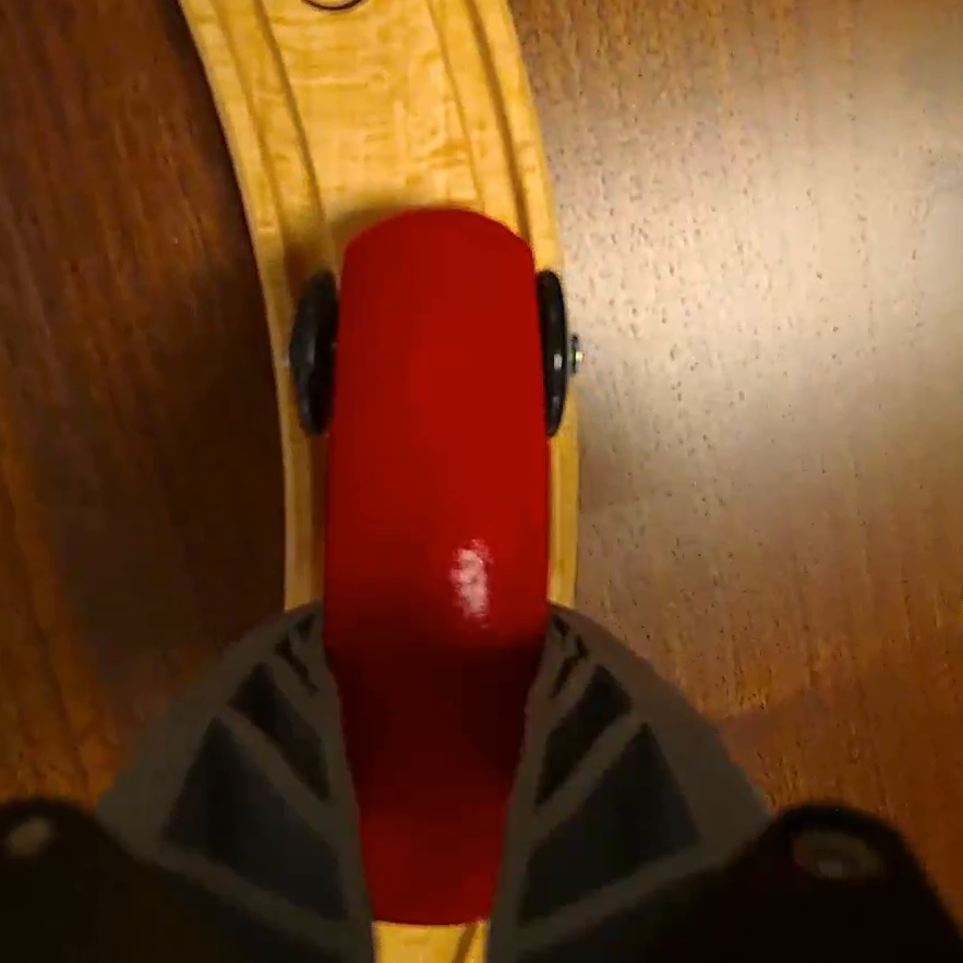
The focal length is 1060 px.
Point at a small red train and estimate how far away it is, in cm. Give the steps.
Position in the image: (431, 416)
Edges: (324, 578), (548, 555)
Span in the image = √((548 − 324)² + (578 − 555)²) = 225 px
Real span ≈ 2.4 cm
Distance = focal length × real span ÷ span in the image = 1060 × 2.4 ÷ 225 = 11.3 cm
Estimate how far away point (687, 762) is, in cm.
8.6
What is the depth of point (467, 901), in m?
0.114
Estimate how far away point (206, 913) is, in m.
0.071
